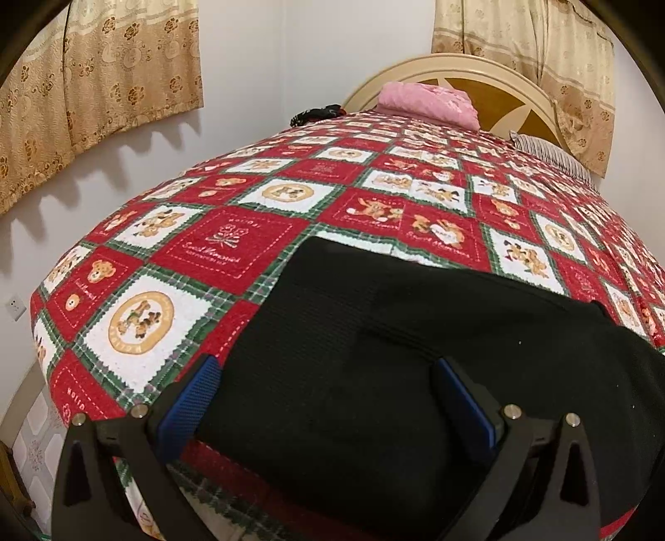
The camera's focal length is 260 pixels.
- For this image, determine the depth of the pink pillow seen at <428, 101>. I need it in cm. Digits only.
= 97.6
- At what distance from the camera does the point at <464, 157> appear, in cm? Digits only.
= 45.7
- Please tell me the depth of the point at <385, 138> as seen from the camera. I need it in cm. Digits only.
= 51.7
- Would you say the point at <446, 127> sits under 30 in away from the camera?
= no
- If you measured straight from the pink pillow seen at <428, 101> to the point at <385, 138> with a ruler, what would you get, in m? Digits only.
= 0.840
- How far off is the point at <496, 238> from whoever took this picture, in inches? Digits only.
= 8.1
